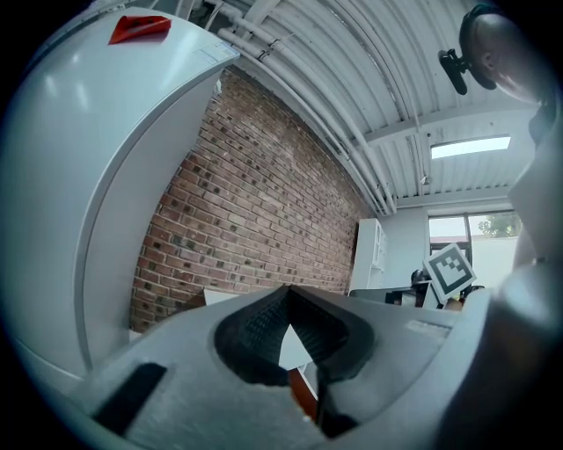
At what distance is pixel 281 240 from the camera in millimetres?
1041

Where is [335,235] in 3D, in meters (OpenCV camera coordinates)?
(0.603, 0.169, 1.546)

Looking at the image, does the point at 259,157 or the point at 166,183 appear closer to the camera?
the point at 166,183

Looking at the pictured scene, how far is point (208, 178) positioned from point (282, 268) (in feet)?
2.737

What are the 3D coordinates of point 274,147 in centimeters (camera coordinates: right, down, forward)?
(-9.8, -63.8, 104.4)

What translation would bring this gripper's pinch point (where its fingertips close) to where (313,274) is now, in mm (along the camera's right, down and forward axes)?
(271, 472, 1150)

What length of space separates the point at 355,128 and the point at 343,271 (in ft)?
5.722

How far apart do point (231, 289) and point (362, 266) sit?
1625 mm

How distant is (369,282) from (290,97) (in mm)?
2865

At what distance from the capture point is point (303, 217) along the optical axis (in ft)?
3.972

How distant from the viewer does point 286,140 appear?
3.740 feet

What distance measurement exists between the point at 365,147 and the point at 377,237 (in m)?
1.267

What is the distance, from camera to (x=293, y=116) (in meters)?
1.231

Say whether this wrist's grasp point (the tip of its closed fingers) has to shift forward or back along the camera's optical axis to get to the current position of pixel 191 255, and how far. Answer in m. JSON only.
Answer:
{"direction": "forward", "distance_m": 0.533}

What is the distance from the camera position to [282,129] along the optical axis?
1.121 m

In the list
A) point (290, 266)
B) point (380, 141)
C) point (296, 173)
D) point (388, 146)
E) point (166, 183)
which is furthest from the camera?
point (388, 146)

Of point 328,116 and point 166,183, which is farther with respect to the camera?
point 328,116

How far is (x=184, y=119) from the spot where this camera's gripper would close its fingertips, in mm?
519

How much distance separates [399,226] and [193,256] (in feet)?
11.208

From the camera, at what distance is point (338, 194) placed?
5.412 feet

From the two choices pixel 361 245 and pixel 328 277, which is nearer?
pixel 328 277

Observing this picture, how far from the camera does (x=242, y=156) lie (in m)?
0.866

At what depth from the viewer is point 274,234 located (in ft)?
3.307

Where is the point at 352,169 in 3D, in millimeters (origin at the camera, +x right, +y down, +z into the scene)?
(1020, -810, 1839)

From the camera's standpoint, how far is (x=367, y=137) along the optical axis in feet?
4.907

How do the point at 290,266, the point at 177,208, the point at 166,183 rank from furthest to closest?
the point at 290,266 → the point at 177,208 → the point at 166,183

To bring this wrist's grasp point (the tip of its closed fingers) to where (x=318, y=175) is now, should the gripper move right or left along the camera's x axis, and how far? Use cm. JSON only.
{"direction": "right", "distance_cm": 34.8}
